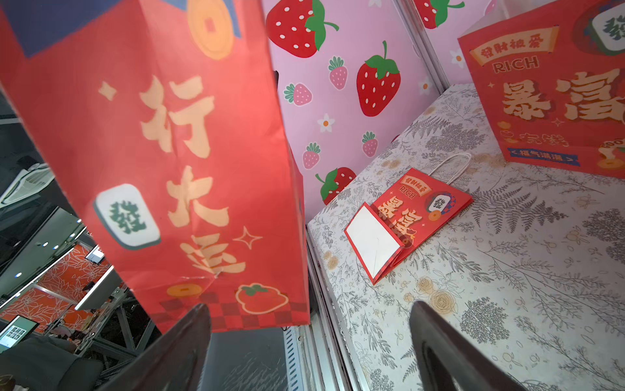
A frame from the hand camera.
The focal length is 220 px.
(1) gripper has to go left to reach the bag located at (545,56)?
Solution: No.
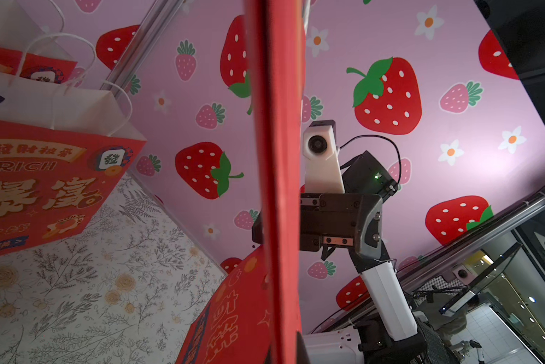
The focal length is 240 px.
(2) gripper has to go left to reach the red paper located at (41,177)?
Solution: Yes.
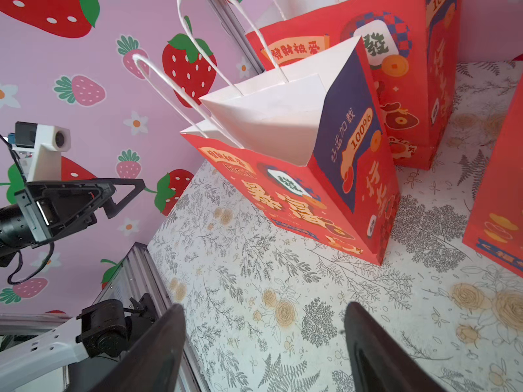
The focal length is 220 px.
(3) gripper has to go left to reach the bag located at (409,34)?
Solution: No.
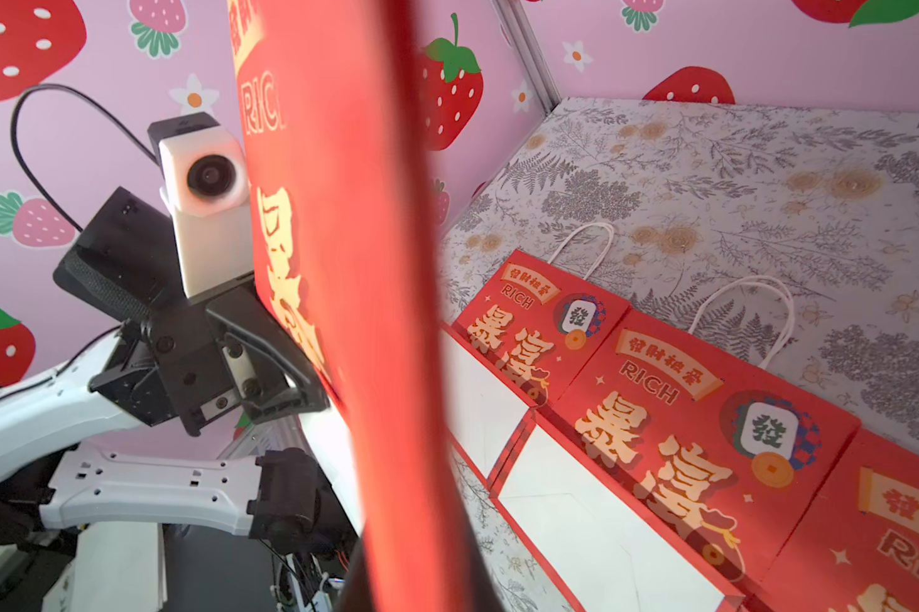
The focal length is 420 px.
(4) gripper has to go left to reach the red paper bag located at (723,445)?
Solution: No.
